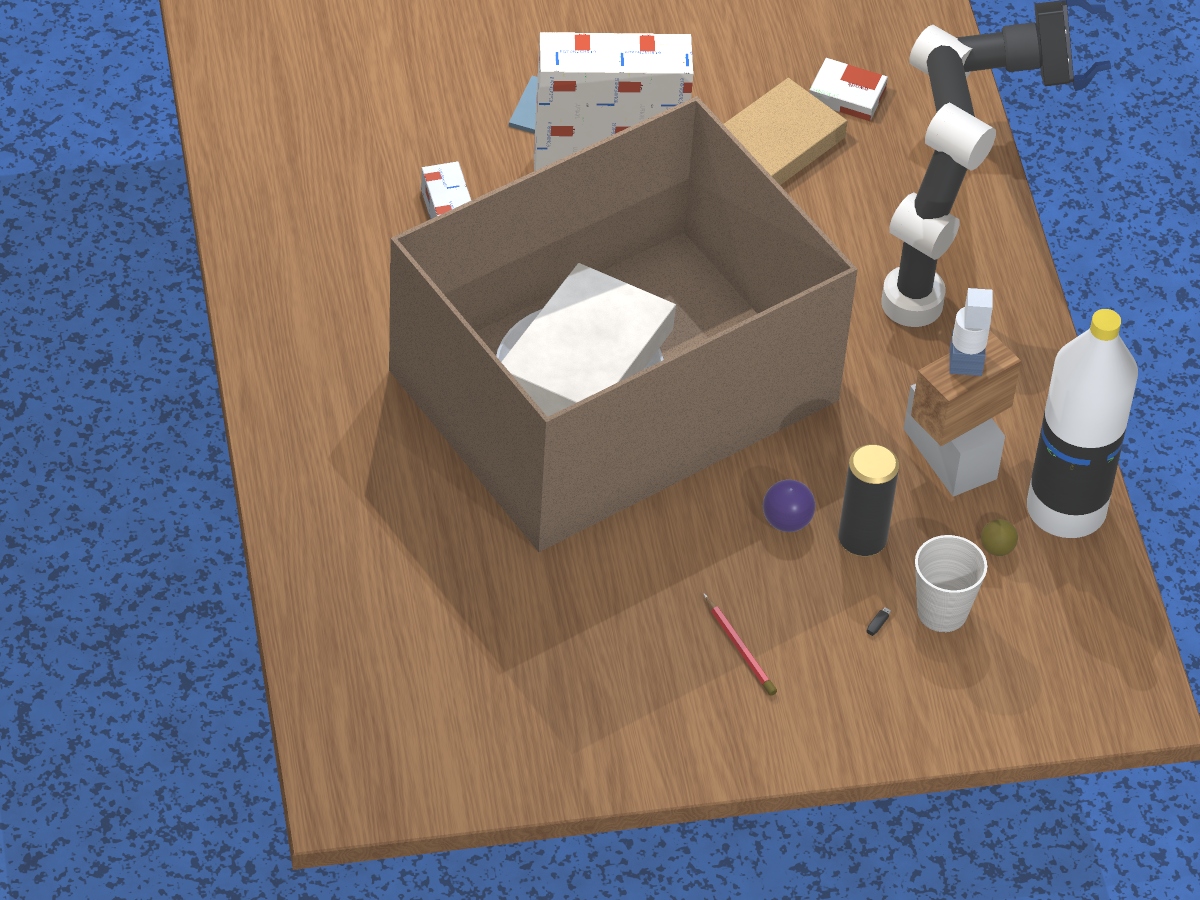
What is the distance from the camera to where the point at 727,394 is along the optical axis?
14.808ft

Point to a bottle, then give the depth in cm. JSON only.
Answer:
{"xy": [1083, 430], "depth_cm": 441.5}

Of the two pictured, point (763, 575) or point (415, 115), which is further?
point (415, 115)

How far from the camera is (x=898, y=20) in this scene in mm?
5042

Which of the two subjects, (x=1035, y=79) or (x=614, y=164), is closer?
(x=614, y=164)

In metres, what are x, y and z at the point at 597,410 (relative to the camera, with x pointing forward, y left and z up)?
(4.382, 0.003, 0.041)

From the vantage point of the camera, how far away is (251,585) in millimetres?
4466

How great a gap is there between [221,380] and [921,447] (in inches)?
30.49

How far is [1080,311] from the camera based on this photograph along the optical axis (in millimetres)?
5760

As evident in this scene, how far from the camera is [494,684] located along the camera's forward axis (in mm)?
4397

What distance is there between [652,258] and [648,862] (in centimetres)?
81.8

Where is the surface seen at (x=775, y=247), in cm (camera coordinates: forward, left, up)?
(462.5, -19.3, 22.3)

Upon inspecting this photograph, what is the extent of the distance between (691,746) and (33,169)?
1855 mm

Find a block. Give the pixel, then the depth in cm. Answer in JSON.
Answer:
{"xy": [964, 395], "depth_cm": 448.5}

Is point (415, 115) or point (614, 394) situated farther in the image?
point (415, 115)

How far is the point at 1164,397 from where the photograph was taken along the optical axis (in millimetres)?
5669

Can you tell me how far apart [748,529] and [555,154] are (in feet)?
1.74

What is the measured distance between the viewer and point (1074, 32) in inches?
240.10

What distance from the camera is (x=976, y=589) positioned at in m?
4.41
